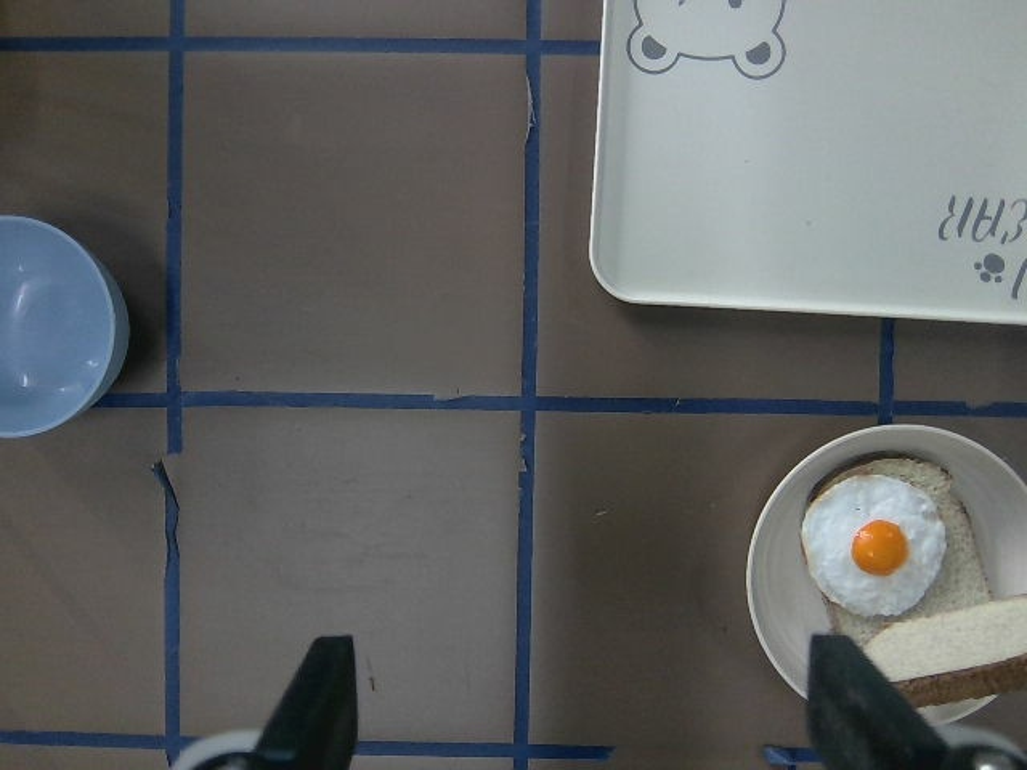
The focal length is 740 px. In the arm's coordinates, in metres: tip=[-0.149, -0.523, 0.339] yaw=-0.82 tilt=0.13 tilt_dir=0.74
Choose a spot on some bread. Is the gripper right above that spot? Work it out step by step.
Bread: pixel (960, 584)
Where the gripper would land: (541, 482)
Offset right in the picture ≈ 0.271 m
Offset up in the picture ≈ -0.071 m
Picture right, in the arm's axes = (cos(yaw), sin(yaw)) = (cos(-0.82), sin(-0.82)) = (0.682, -0.731)
Picture up, in the arm's axes = (-sin(yaw), cos(yaw)) = (0.731, 0.682)
Move = offset right × picture right + offset up × picture up = 0.271 × (0.682, -0.731) + (-0.071) × (0.731, 0.682) = (0.133, -0.247) m
Target = tip + move = (-0.149, -0.523) + (0.133, -0.247) = (-0.016, -0.770) m
Distance to move = √(0.133² + (-0.247)²) = 0.281 m
Lined up (within 0.02 m)? 0.281 ≥ 0.02, so no
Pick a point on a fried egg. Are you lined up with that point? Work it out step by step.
Fried egg: pixel (872, 530)
Where the gripper would land: (541, 482)
Offset right in the picture ≈ 0.210 m
Offset up in the picture ≈ -0.032 m
Picture right, in the arm's axes = (cos(yaw), sin(yaw)) = (cos(-0.82), sin(-0.82)) = (0.682, -0.731)
Picture up, in the arm's axes = (-sin(yaw), cos(yaw)) = (0.731, 0.682)
Move = offset right × picture right + offset up × picture up = 0.210 × (0.682, -0.731) + (-0.032) × (0.731, 0.682) = (0.120, -0.175) m
Target = tip + move = (-0.149, -0.523) + (0.120, -0.175) = (-0.029, -0.698) m
Distance to move = √(0.120² + (-0.175)²) = 0.212 m
Lined up (within 0.02 m)? 0.212 ≥ 0.02, so no
